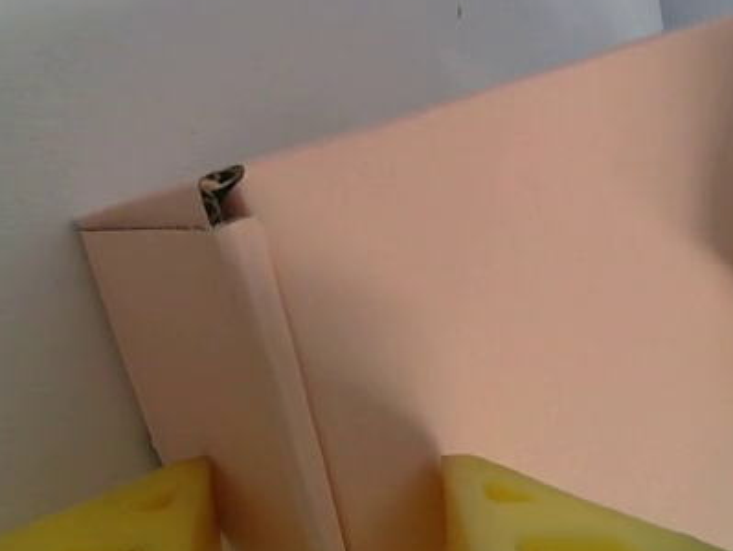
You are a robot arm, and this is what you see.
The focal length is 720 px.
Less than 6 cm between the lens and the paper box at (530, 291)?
No

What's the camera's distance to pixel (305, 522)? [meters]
0.083 m

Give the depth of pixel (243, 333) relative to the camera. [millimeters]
78 mm

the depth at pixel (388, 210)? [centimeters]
9.0 cm

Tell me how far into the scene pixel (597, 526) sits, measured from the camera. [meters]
0.075 m

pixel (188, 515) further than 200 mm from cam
No

